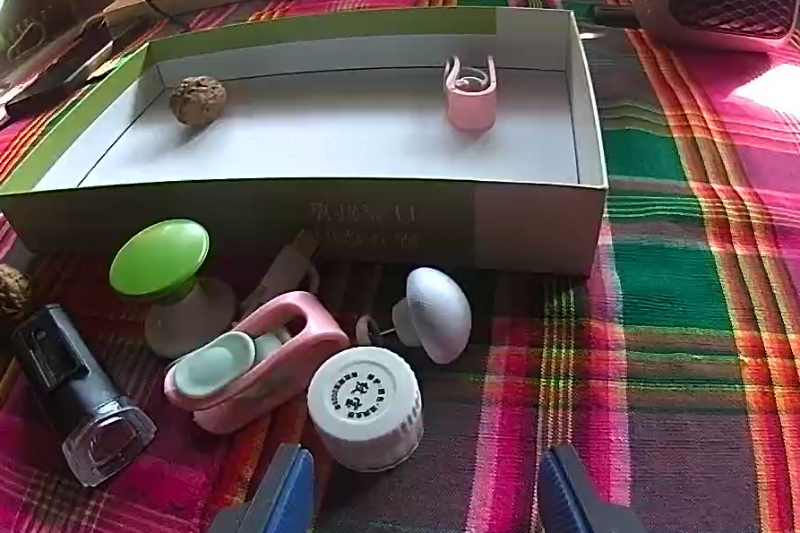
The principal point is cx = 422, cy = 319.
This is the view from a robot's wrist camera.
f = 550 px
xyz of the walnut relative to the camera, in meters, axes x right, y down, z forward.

-0.109, -0.107, 0.239

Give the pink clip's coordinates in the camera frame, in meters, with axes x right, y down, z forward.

0.020, -0.092, 0.215

